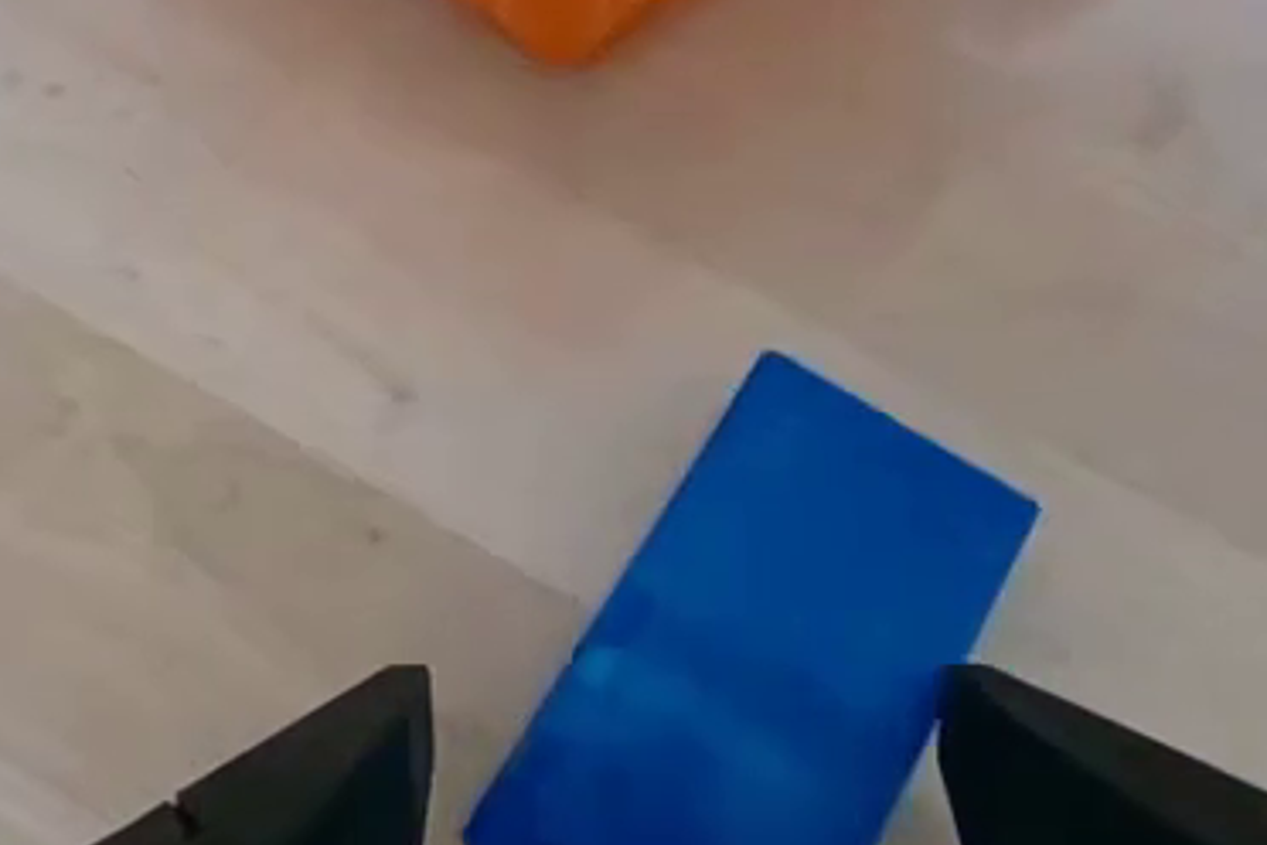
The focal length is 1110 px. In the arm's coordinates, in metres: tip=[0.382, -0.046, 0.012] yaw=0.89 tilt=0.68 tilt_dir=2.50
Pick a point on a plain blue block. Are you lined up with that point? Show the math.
Plain blue block: pixel (778, 683)
Going straight down, the gripper lands at: (684, 708)
Error right in the picture ≈ 0.009 m
Error up in the picture ≈ 0.002 m
Picture right, in the arm's axes = (cos(yaw), sin(yaw)) = (cos(0.89), sin(0.89)) = (0.629, 0.777)
Picture up, in the arm's axes = (-sin(yaw), cos(yaw)) = (-0.777, 0.629)
Move = error right × picture right + error up × picture up = 0.009 × (0.629, 0.777) + 0.002 × (-0.777, 0.629) = (0.004, 0.008) m
Goal = tip + move = (0.382, -0.046) + (0.004, 0.008) = (0.386, -0.038) m
Length of the move = √(0.004² + 0.008²) = 0.009 m
Lined up (within 0.02 m)? 0.009 < 0.02, so yes
